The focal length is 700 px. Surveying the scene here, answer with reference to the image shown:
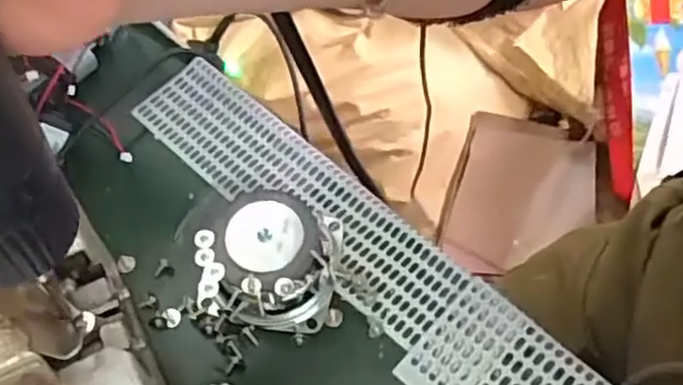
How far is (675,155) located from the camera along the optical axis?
93.7 centimetres

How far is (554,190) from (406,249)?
86.6 cm

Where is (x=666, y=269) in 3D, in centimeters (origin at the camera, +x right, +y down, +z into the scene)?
(15.4, 3.7, 33.6)

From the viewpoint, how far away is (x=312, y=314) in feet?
0.950

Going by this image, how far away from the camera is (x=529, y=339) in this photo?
0.279m

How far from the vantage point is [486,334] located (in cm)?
28.1

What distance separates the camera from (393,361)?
0.280 metres

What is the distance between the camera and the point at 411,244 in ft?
0.993

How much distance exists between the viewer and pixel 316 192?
0.319 meters

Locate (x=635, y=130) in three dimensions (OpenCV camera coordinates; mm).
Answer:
(391, -83, 943)

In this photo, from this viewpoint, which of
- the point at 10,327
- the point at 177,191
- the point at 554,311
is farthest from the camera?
the point at 554,311

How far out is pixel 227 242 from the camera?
0.906 feet

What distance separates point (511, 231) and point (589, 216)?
0.399 feet

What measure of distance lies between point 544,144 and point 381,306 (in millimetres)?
845

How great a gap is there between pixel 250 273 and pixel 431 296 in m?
0.077

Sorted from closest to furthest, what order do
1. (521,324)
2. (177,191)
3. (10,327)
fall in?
(10,327)
(521,324)
(177,191)

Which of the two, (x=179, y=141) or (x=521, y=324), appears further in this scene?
(x=179, y=141)

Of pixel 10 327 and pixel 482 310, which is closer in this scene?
pixel 10 327

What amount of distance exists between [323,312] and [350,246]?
0.033 m

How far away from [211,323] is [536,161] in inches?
35.01

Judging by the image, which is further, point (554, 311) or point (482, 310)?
point (554, 311)

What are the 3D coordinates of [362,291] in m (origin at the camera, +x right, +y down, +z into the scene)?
(0.009, 0.042, 0.294)

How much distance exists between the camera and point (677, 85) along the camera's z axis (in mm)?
941
